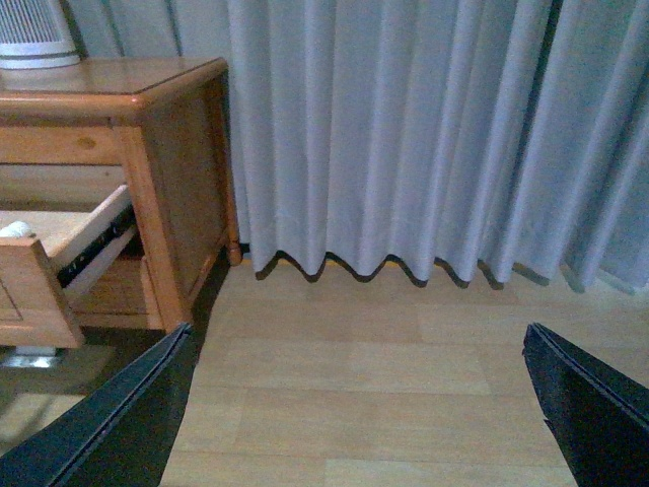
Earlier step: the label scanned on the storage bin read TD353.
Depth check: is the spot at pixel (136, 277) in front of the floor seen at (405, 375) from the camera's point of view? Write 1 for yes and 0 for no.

1

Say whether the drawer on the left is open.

Yes, it's open.

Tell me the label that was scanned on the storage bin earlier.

TD353

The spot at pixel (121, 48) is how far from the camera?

Somewhere near 81.1 cm.

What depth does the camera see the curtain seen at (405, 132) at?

It's about 84.7 cm away.

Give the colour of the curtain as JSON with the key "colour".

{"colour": "light blue-grey"}

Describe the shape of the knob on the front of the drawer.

Round

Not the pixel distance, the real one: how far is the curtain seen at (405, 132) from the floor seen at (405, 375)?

49.4 cm

